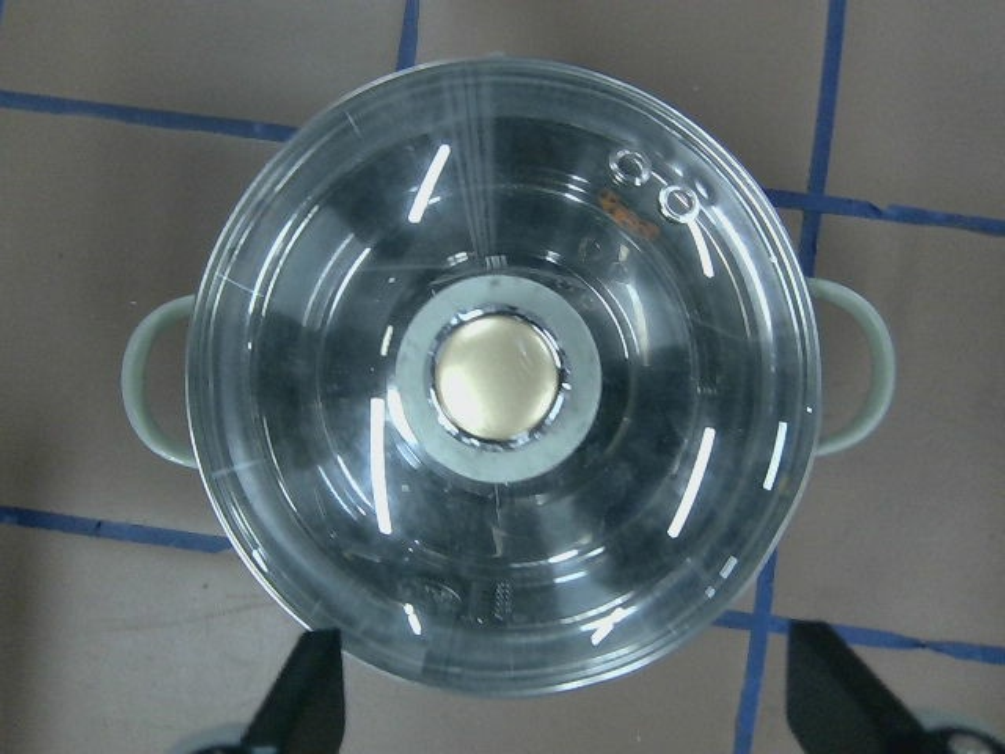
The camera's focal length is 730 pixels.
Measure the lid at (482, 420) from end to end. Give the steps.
Real span ≈ 24.1 cm
Edge pixels: (363, 659), (645, 94)
Span in pixels = √((645 - 363)² + (659 - 94)²) = 631 px
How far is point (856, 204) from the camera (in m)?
0.412
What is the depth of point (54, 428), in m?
0.420
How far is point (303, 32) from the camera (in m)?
0.420
